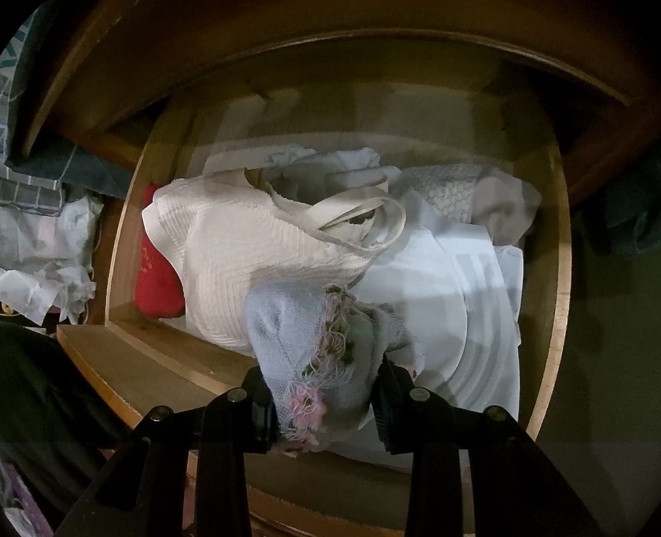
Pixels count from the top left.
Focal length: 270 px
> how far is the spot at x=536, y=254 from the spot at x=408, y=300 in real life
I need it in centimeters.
9.1 centimeters
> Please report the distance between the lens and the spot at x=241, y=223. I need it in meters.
0.152 meters
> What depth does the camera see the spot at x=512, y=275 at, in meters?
0.120 meters
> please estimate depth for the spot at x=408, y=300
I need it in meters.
0.143 meters
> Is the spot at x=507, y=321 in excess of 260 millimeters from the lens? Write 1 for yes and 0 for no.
0
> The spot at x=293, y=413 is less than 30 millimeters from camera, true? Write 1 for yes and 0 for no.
0
